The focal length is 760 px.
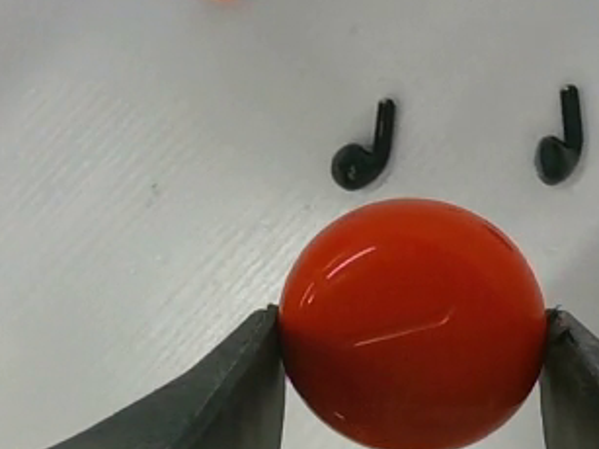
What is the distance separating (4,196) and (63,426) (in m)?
0.087

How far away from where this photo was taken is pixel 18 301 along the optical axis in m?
0.298

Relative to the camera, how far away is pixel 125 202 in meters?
0.285

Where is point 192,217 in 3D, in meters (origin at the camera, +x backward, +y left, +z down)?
(-0.276, 0.036, -0.002)

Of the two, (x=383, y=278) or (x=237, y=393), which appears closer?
(x=237, y=393)

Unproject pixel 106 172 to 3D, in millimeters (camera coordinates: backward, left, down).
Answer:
(-288, 68, -18)

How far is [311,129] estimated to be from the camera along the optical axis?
26.3 cm

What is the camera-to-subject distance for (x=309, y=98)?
0.263 metres

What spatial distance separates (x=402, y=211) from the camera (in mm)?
132

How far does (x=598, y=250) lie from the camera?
0.228 meters

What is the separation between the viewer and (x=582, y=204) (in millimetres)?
230

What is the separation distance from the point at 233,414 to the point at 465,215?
2.13 inches

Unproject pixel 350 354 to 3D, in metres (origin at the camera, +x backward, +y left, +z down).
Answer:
(-0.132, -0.009, 0.022)

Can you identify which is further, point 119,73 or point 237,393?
point 119,73

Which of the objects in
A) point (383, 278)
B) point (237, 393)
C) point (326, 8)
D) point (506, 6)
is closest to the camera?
point (237, 393)

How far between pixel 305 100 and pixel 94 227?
0.296ft

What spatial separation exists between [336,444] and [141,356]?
0.077 m

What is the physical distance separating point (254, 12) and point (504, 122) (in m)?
0.096

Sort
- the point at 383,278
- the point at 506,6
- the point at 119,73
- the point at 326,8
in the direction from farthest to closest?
1. the point at 119,73
2. the point at 326,8
3. the point at 506,6
4. the point at 383,278

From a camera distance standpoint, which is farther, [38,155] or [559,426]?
[38,155]

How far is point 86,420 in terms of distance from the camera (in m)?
0.286

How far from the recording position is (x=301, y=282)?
0.441 feet

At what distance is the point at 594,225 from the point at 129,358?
0.167m
